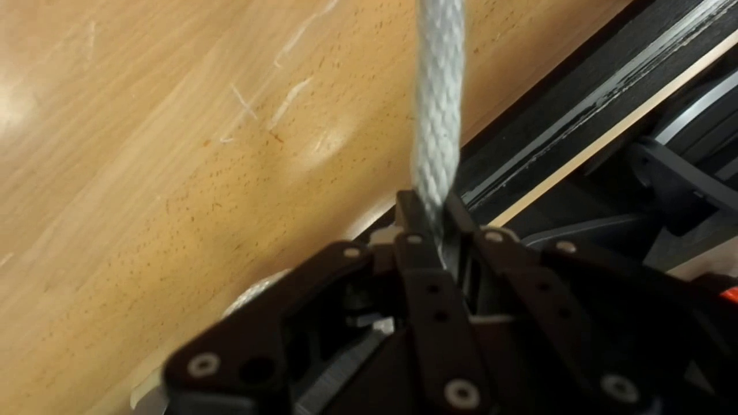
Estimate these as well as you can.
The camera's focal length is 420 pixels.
Can you estimate how far the point at 514,83 is from the groove located at 577,113? No need to be exact. Use a full sentence.
Answer: The distance of the groove located at 577,113 from the point at 514,83 is about 6 centimeters.
Seen from the camera, which is farther off, the point at 592,202 or the groove located at 577,113? Use a full sentence.
Answer: Depth comparison of the point at 592,202 and the groove located at 577,113: the farther is the point at 592,202.
I'd like to know which is nearer the camera: the point at 571,106 or the point at 514,83. Use a full sentence.
Answer: The nearer to the camera, of the point at 571,106 and the point at 514,83, is the point at 571,106.
From this vantage point, how far off is the point at 616,107? No need to be exact. Use a full sentence.
Answer: Looking through the camera, the point at 616,107 is about 28 centimeters away.
Now find how far the point at 670,203 is from the point at 616,107. No need to be exact. Use a full sentence.
Answer: The distance separating the point at 616,107 and the point at 670,203 is roughly 121 centimeters.
Figure out whether the point at 670,203 or the point at 194,188 is nearer the camera. Use a full sentence.
Answer: Of the point at 194,188 and the point at 670,203, the camera is closer to the point at 194,188.
